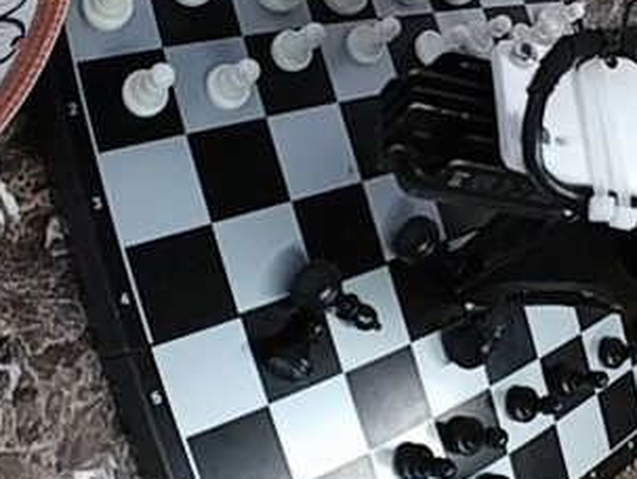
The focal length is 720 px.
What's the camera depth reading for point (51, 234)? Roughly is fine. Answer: 23cm
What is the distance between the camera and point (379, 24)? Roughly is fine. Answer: 26cm
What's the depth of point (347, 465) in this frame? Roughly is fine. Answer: 26cm
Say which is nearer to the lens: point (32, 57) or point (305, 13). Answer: point (32, 57)
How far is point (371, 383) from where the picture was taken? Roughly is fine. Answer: 26cm
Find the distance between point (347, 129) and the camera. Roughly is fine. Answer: 27cm
